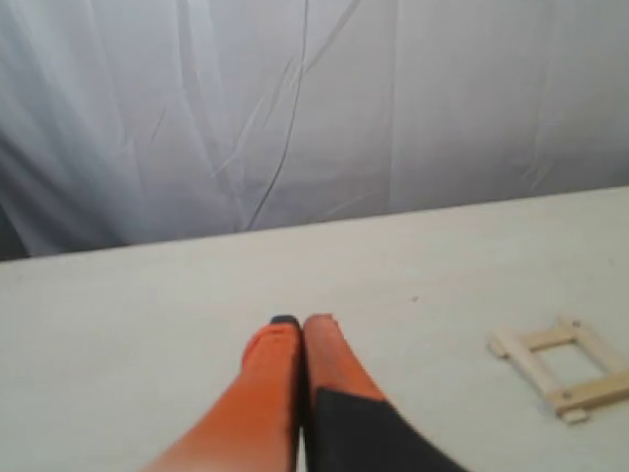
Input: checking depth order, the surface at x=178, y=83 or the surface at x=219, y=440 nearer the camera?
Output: The nearer one is the surface at x=219, y=440.
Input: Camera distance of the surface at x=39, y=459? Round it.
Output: That's 43 cm.
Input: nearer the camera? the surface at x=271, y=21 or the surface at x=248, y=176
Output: It's the surface at x=271, y=21.
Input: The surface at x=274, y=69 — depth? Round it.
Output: It's 75 cm away.
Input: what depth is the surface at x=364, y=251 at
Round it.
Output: Its depth is about 69 cm.
